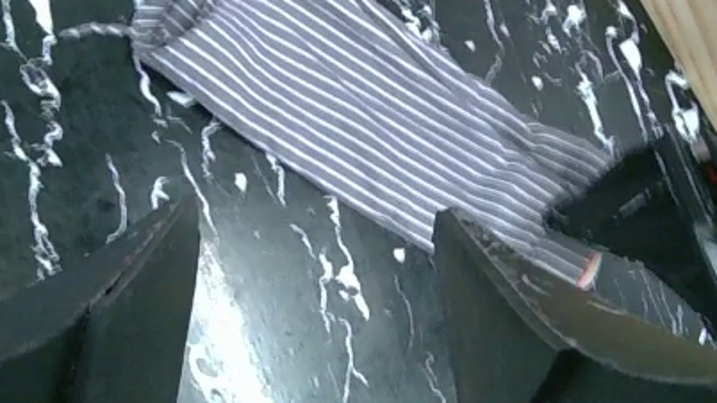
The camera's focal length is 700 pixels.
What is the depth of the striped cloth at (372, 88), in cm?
36.0
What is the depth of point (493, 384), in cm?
10.3
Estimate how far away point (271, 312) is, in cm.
32.5
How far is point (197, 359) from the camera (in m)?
0.31
